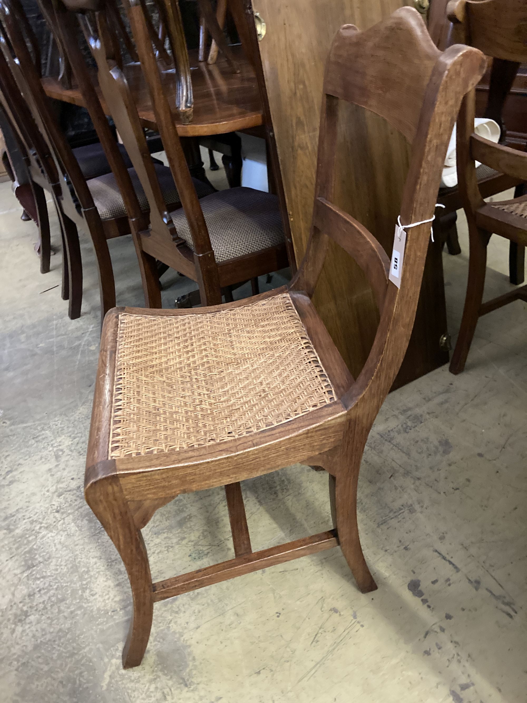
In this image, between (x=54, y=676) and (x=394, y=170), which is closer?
(x=54, y=676)

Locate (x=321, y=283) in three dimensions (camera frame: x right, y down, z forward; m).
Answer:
(0.15, -0.18, 1.39)

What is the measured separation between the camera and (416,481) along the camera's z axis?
52.7 inches

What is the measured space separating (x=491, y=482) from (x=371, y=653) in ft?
1.69

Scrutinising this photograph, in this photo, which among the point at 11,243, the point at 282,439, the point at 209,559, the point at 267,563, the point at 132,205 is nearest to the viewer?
the point at 282,439

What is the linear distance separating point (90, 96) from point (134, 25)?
0.50 metres

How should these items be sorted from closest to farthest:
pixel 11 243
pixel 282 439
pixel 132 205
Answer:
1. pixel 282 439
2. pixel 132 205
3. pixel 11 243

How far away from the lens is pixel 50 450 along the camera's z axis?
1651 millimetres

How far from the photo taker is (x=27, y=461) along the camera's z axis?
162 centimetres

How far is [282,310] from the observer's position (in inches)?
45.6

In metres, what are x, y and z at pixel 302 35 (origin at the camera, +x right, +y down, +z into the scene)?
(0.08, -0.67, 1.15)

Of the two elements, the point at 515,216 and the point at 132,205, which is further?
the point at 132,205

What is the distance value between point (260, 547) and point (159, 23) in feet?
8.00

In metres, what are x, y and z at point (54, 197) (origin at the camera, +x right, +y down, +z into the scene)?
(-0.85, -0.63, 2.19)

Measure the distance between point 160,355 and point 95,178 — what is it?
1.47 meters

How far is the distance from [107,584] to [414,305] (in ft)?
3.10

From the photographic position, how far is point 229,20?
2656 mm

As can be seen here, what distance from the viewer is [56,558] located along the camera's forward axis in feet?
4.30

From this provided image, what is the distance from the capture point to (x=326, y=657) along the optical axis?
1.02m

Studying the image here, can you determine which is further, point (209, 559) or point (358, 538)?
point (209, 559)

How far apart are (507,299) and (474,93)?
0.59 meters

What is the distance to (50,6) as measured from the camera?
60.5 inches

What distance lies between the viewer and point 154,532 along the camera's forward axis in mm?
1346
